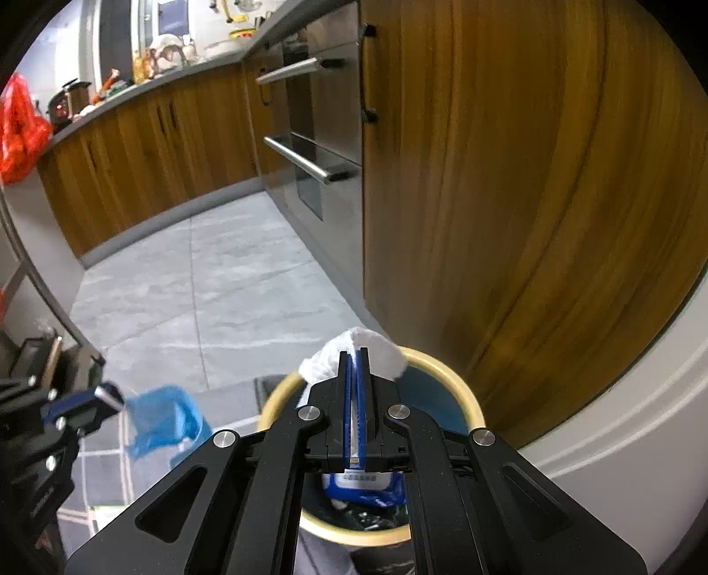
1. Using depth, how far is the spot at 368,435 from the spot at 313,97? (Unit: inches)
About 23.2 inches.
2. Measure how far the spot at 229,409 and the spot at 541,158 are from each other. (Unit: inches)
About 17.7 inches.
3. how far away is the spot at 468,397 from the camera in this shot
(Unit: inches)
About 11.3 inches.
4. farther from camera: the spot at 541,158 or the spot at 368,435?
The spot at 541,158.
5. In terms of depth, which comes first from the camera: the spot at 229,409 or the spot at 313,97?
The spot at 229,409.
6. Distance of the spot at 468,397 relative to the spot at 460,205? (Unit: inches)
About 8.7 inches.
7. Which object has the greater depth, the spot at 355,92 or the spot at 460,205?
The spot at 355,92.
